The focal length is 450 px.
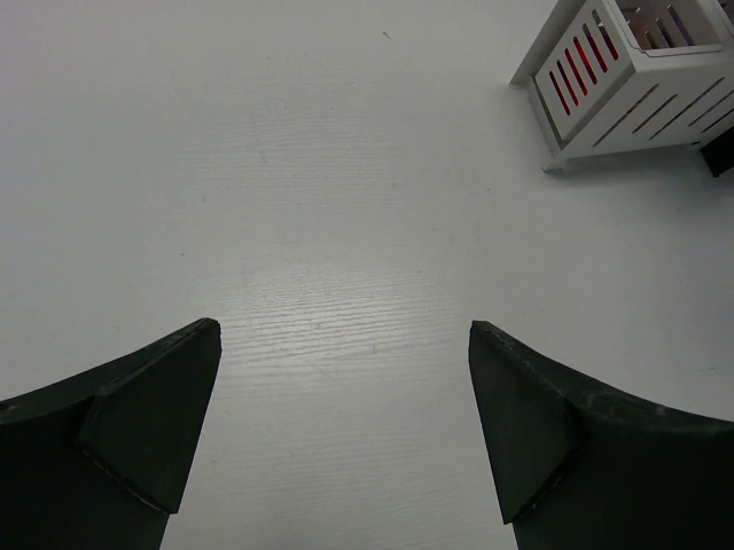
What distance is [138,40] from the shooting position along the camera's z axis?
0.424 metres

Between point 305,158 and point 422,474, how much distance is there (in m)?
0.282

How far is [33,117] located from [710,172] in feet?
2.149

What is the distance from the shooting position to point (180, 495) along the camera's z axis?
0.121 meters

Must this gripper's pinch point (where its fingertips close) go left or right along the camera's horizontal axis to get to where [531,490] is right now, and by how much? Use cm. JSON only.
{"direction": "right", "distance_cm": 4.2}

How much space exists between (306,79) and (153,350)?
0.385m

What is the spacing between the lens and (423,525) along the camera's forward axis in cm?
32.4

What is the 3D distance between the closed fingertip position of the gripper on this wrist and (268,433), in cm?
21.3

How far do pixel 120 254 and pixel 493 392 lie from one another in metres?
0.330

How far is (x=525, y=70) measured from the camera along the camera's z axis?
17.60 inches

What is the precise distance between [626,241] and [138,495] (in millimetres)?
455

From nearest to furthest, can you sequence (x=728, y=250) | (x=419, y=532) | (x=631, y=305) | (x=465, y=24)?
(x=419, y=532), (x=631, y=305), (x=728, y=250), (x=465, y=24)

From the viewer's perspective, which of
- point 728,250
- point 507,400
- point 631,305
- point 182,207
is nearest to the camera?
point 507,400

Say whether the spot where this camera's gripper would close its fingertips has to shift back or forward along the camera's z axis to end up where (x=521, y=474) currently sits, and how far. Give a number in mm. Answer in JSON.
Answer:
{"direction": "back", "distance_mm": 49}

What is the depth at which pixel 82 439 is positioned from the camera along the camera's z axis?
7.8 cm

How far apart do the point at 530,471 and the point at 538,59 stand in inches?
17.30

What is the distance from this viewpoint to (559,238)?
0.416m

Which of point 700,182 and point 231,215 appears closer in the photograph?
point 231,215

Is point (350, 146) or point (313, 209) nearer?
point (313, 209)

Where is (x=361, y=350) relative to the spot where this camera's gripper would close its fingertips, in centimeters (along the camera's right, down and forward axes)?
(0.8, 3.9, 20.9)

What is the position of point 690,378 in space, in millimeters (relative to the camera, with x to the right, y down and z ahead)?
(290, 87, 388)

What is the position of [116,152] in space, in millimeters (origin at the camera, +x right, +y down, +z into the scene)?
(-208, -109, 384)

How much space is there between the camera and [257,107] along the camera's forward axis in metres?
0.418

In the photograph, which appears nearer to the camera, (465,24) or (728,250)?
(728,250)

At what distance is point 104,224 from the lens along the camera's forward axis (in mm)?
363

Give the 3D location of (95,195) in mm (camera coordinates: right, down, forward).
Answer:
(-217, -70, 369)

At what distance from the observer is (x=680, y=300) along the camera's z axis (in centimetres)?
41.2
